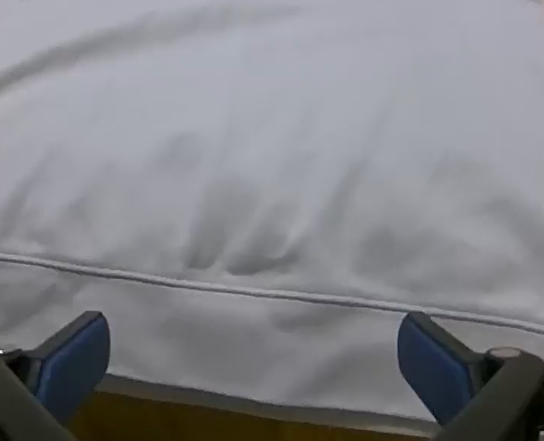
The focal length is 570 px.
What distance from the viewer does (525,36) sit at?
1.138 ft

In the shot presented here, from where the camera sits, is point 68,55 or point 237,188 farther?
point 68,55

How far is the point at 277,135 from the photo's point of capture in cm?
27.9

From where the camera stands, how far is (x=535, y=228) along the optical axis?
24.9cm

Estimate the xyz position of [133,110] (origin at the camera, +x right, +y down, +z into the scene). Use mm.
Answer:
(-76, -60, 296)

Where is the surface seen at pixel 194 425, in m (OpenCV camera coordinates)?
(-0.038, 0.101, 0.261)

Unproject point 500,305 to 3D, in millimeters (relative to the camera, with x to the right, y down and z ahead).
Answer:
(102, 39, 237)

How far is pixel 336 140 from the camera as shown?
277mm

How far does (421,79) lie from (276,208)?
126mm

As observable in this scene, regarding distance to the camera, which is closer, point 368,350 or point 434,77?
point 368,350

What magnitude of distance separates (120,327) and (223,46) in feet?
0.612

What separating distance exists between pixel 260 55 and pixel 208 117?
6.7cm

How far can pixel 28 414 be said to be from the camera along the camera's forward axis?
7.1 cm

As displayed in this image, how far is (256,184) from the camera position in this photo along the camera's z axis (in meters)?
0.262

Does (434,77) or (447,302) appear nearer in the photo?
(447,302)

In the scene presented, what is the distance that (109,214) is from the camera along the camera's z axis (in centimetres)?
26.0

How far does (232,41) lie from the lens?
1.126ft

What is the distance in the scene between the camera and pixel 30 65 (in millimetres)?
327

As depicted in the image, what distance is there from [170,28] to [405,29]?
0.157 m

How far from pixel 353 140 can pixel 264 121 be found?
0.047m

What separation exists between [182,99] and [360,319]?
0.152 m
